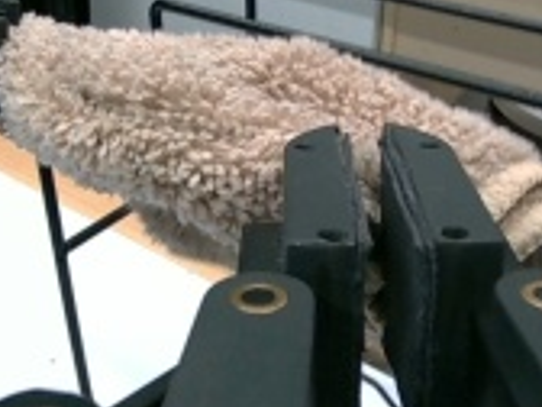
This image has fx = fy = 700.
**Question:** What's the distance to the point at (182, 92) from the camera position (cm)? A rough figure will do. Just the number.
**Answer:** 14

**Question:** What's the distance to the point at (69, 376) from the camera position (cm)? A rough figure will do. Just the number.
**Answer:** 44

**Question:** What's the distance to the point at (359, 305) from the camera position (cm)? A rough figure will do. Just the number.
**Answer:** 8

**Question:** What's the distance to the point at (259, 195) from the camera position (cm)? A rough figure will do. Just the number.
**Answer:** 12

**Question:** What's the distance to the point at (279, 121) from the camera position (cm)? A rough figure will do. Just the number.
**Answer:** 13

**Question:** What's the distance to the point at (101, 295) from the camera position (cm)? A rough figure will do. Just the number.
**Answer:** 50

